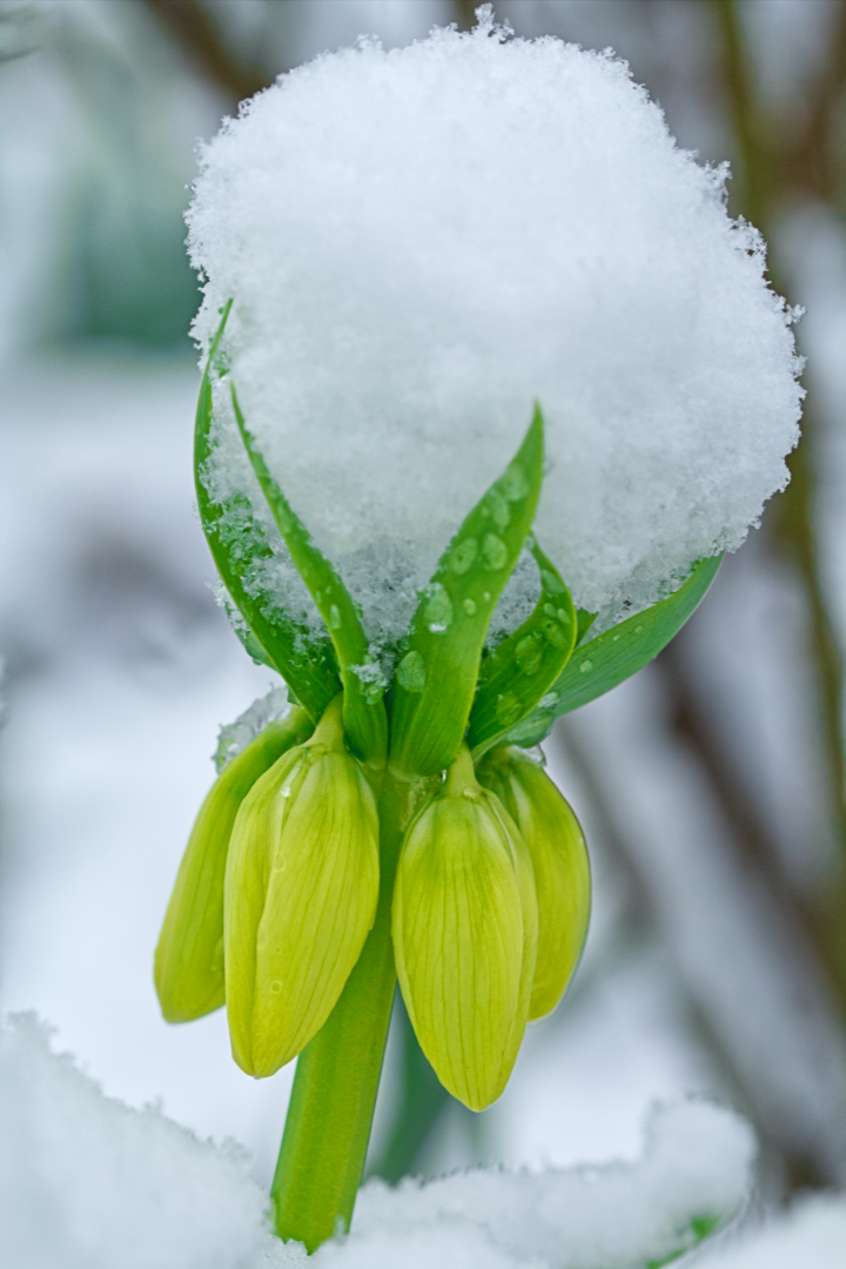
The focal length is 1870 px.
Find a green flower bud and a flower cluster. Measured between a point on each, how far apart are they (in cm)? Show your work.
Green flower bud: at (297, 898), depth ≈ 18.8 cm
Flower cluster: at (328, 886), depth ≈ 18.9 cm
Gap across the image ≈ 0.3 cm
Depth gap = 18.9 − 18.8 = 0.1 cm
Distance = √(gap across the image² + depth gap²) = √(0.3² + 0.1²) = 0.3 cm
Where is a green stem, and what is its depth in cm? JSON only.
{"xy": [342, 1069], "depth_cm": 19.8}
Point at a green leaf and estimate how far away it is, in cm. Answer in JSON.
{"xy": [243, 568], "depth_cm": 19.0}
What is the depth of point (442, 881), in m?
0.189
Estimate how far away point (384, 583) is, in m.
0.192
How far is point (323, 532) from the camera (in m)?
0.184
